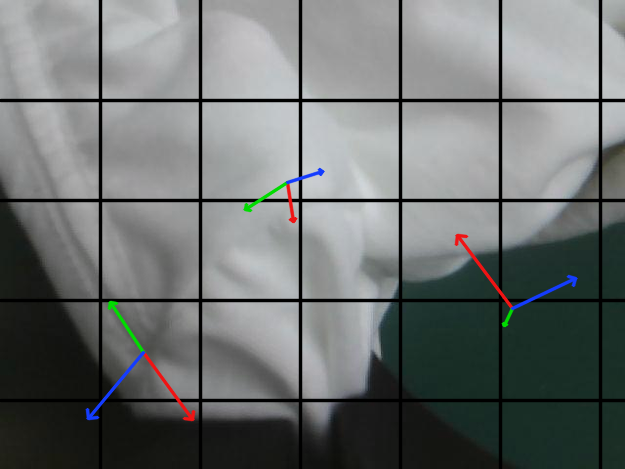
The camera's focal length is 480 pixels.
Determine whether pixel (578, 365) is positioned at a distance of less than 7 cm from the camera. No.
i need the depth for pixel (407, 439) 6.4 cm.
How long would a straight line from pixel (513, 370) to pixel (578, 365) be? 2.5 cm.
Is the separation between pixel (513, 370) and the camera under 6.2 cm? No.
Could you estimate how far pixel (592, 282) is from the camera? 15.0 cm.
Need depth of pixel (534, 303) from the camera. 14.4 cm.
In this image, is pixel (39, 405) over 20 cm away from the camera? No.
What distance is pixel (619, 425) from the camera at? 15.9 cm.
